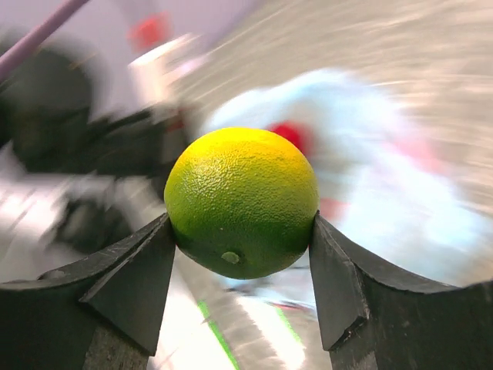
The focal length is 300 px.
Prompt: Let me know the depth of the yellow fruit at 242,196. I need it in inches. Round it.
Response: 5

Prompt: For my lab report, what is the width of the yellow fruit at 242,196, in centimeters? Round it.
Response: 7

